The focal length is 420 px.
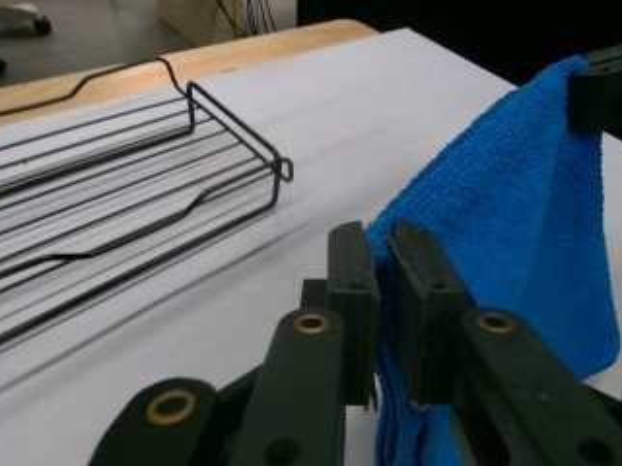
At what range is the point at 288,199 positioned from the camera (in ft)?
1.000

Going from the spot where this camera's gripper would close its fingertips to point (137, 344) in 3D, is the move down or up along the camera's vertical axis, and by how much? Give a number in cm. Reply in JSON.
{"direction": "down", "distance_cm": 4.9}

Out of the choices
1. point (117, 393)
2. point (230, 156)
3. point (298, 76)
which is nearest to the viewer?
point (117, 393)

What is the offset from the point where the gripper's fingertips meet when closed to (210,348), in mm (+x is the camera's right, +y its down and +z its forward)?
(-67, 52, 107)

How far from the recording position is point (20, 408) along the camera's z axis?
0.193 m

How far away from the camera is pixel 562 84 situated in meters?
0.153

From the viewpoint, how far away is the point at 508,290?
147 mm

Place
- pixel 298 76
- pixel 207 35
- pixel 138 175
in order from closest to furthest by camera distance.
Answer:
pixel 138 175 < pixel 298 76 < pixel 207 35

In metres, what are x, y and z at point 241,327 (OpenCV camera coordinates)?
(-0.037, 0.051, 0.231)

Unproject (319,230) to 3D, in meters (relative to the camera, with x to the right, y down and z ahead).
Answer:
(0.006, -0.002, 0.286)

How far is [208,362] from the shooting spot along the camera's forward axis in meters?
0.215

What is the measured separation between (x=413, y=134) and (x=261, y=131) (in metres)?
0.136

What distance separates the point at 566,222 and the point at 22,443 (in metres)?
0.245

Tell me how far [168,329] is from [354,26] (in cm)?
52.2

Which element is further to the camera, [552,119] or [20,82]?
[20,82]

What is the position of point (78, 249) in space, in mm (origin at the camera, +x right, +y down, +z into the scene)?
(-137, 10, 255)

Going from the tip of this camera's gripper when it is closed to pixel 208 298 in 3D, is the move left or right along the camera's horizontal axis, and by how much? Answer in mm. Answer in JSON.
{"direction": "left", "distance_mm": 73}

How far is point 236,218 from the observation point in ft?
0.939

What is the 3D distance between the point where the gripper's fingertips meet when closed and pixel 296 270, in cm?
15.0

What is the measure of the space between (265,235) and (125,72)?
280mm

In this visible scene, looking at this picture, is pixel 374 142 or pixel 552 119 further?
pixel 374 142

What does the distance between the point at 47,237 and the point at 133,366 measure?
0.106 metres

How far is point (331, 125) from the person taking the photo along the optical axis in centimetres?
37.8

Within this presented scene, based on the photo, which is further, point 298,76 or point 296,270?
point 298,76

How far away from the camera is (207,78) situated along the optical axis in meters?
0.411

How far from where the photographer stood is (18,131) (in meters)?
0.325

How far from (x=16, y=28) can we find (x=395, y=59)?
72.79 inches
